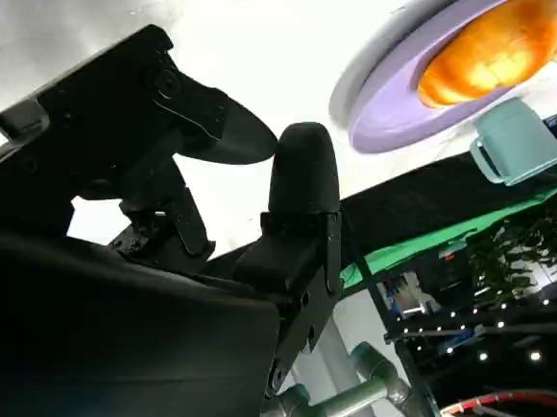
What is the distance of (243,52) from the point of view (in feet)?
0.69

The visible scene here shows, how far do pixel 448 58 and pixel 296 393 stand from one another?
1.09 meters

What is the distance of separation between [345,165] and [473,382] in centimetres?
513.5

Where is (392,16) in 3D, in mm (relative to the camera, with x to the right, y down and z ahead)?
(69, -118, 227)

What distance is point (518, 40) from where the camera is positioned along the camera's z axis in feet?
0.79

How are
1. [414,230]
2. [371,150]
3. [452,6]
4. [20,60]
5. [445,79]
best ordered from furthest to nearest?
[414,230]
[371,150]
[445,79]
[452,6]
[20,60]

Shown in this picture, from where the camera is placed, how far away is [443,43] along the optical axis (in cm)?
26.5

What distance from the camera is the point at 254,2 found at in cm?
18.2

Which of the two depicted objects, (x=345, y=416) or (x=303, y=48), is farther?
(x=345, y=416)

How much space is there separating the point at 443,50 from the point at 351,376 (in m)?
1.49

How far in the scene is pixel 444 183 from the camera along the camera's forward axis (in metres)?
0.95

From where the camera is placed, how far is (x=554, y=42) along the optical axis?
0.25 meters

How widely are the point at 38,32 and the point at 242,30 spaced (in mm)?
91

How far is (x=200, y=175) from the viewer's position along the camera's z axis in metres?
0.33

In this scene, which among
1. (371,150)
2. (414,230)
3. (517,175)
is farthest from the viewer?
(414,230)

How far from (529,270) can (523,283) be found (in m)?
0.15

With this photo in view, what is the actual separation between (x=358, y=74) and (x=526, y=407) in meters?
5.16

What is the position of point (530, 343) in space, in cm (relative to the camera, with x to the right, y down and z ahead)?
(287.2, 154.8, 418.4)

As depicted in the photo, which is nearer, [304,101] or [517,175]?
[304,101]

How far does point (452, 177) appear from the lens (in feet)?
3.15

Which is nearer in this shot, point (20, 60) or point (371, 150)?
point (20, 60)

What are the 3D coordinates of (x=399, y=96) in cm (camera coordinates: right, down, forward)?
(10.4, -9.8, 32.4)

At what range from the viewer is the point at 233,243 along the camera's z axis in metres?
0.59
